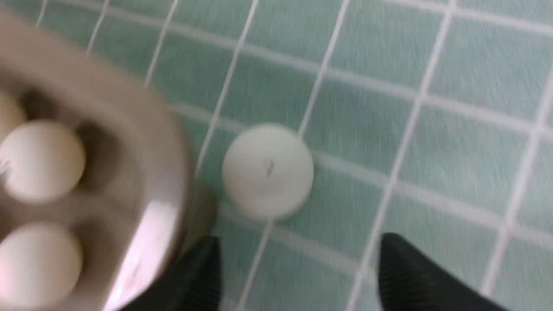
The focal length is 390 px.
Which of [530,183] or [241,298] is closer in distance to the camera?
[530,183]

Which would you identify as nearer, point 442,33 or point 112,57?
point 442,33

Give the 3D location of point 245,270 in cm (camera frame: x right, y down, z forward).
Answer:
(-1.9, 5.1, 18.5)

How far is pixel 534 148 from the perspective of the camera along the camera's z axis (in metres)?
0.157

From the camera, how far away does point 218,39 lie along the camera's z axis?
0.682 feet

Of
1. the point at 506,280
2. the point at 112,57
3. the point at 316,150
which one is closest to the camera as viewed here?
the point at 506,280

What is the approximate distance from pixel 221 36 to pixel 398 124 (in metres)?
0.103

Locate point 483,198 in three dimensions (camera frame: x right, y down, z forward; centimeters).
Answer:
(8.1, 1.4, 16.0)

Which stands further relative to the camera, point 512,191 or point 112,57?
point 112,57

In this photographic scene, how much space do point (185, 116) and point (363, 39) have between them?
0.322 feet

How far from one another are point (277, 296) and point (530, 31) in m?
0.158

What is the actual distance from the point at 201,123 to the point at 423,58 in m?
0.112

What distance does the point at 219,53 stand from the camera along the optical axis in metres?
0.207

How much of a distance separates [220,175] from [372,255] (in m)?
0.082

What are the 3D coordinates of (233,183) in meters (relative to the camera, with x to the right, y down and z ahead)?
(-0.025, 0.010, 0.187)

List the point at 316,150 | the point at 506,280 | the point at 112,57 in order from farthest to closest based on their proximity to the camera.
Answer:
the point at 112,57
the point at 316,150
the point at 506,280

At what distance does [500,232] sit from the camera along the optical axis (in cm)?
15.6

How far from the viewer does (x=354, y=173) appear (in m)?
0.177

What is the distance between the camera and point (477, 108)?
16.5 cm

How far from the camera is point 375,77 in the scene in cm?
18.0

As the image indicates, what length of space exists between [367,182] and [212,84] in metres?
0.095

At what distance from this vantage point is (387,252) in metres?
0.107

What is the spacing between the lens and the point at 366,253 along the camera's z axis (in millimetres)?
171
